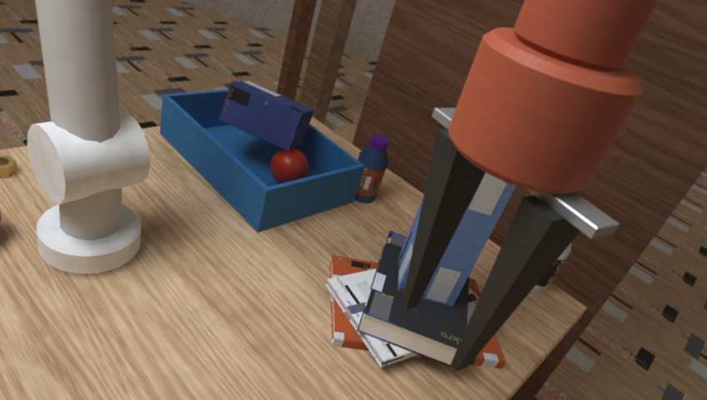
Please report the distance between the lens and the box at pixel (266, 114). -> The camera is 81cm from the box at pixel (266, 114).
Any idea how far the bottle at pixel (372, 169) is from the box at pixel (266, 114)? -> That's roughly 19cm.
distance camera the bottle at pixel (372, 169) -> About 85cm from the camera.
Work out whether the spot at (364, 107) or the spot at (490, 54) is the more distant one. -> Probably the spot at (364, 107).
